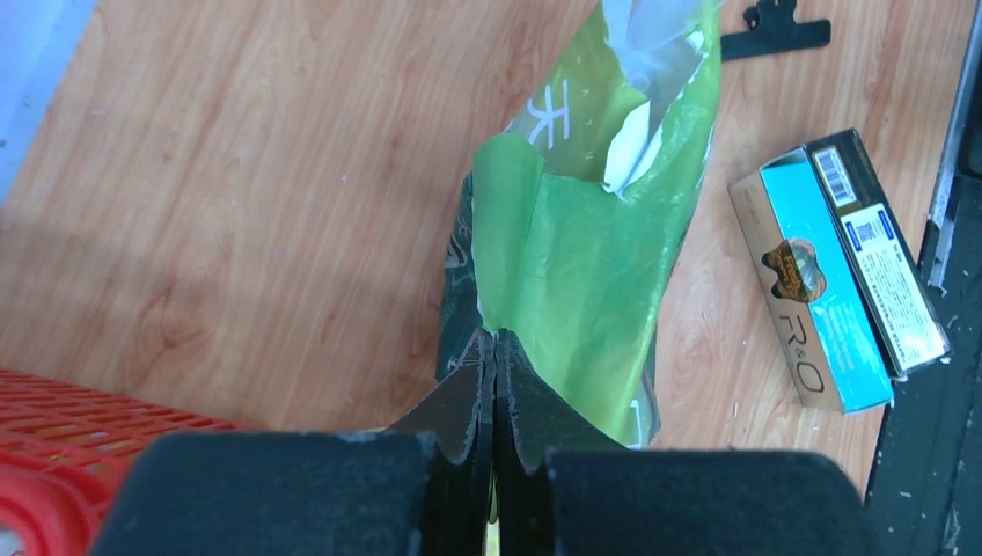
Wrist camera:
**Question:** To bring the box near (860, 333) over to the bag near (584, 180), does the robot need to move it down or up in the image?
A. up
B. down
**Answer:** A

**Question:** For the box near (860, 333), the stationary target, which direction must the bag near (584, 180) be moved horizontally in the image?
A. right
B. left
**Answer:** A

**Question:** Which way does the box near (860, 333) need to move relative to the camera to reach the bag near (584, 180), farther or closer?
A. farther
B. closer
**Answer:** B

